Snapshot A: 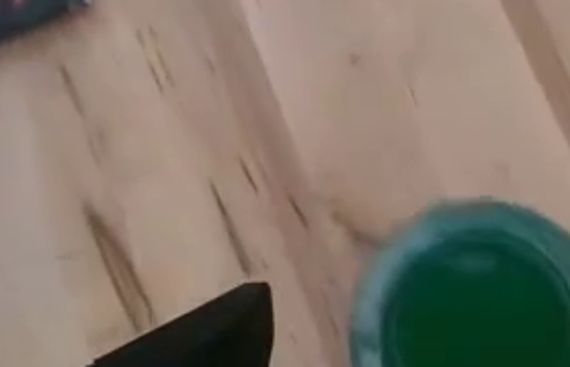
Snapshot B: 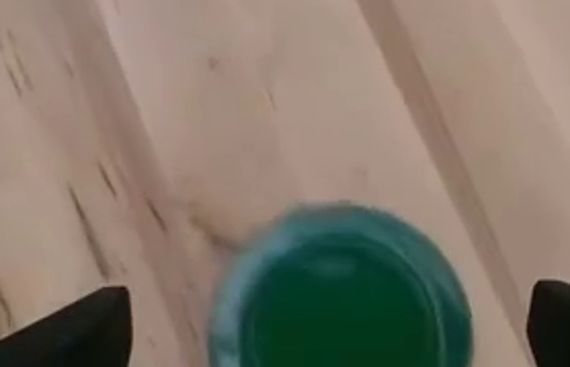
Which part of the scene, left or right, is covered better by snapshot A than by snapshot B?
Left

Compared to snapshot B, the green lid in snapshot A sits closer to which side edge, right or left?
Right

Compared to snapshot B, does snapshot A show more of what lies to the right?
No

